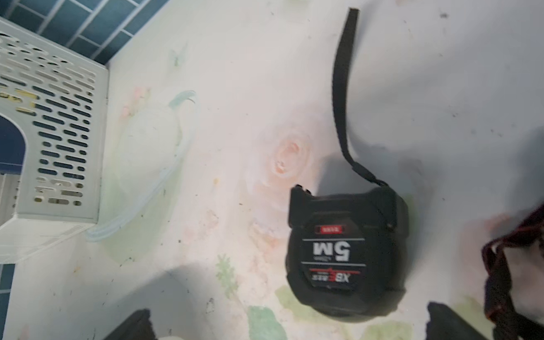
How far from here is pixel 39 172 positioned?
0.38 metres

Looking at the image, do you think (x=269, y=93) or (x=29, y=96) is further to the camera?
(x=29, y=96)

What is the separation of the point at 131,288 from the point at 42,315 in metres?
0.25

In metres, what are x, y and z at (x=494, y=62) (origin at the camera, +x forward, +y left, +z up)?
(0.158, -0.132, 0.059)

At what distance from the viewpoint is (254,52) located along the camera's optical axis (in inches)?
11.20

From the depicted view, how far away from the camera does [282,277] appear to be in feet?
0.71

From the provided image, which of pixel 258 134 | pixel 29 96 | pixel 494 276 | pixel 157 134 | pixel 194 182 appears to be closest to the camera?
pixel 494 276

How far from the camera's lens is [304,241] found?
165mm

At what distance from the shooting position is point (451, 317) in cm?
8.1

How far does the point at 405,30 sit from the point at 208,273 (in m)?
0.25

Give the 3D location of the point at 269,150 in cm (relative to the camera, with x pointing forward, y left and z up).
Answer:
(24.7, 0.1, 1.6)

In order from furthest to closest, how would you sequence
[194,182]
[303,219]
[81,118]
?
[81,118] > [194,182] > [303,219]

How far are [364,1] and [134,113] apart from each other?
0.34m

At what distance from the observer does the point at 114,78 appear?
478 millimetres

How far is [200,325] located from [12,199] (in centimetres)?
40.0

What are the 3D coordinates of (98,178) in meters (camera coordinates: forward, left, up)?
(0.430, 0.259, -0.012)

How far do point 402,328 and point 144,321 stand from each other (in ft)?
0.46

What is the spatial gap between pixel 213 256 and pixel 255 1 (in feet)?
0.83

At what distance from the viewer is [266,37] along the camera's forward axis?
278 millimetres

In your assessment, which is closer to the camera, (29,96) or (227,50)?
(227,50)

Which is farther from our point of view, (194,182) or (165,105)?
(165,105)

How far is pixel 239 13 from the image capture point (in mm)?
311

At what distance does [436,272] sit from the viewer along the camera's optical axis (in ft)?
0.51
